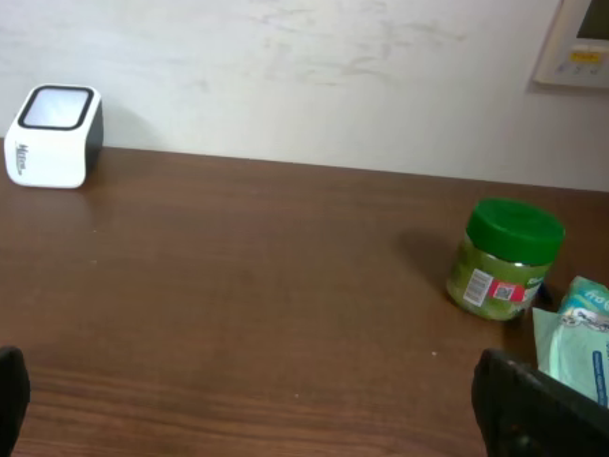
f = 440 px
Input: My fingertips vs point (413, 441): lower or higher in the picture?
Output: In the picture, the fingertips appear higher than point (413, 441).
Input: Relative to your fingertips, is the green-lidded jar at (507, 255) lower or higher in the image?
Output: The green-lidded jar at (507, 255) is higher in the image.
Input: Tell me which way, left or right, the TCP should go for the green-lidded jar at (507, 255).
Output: Right, I think.
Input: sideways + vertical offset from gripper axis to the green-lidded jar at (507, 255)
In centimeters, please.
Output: Go 20.2 centimeters right and 10.3 centimeters down.
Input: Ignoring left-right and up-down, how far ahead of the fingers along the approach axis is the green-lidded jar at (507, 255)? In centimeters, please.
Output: Estimated 22.6 centimeters.
